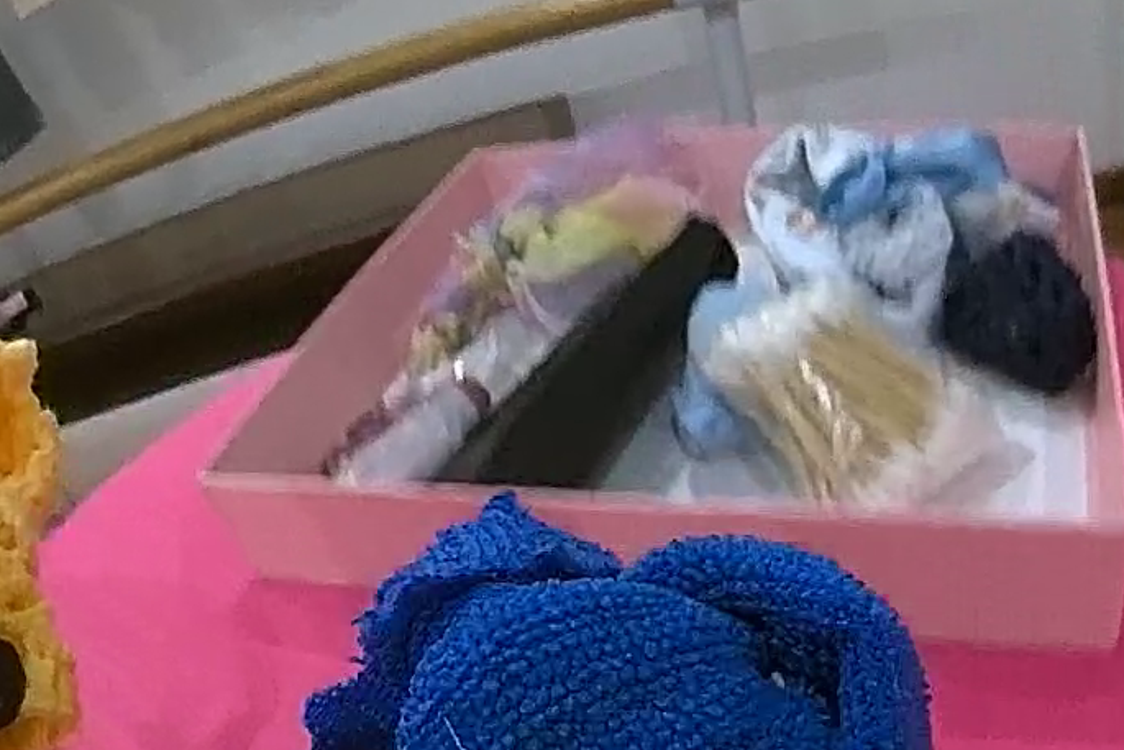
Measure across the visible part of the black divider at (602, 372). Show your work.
Actual size ≈ 4.0 cm
Edges: (563, 335), (648, 417)
Size in the image = sqrt((648 - 563)^2 + (417 - 335)^2) = 118 px
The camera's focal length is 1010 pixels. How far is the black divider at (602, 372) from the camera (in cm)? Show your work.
Depth = focal length * actual size / size in the image = 1010 * 4.0 / 118 = 34.2 cm
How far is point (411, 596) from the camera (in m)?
0.107
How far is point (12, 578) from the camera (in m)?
0.151
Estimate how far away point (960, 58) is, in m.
1.695
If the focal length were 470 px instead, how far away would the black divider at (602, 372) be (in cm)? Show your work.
Depth = focal length * actual size / size in the image = 470 * 4.0 / 118 = 15.9 cm
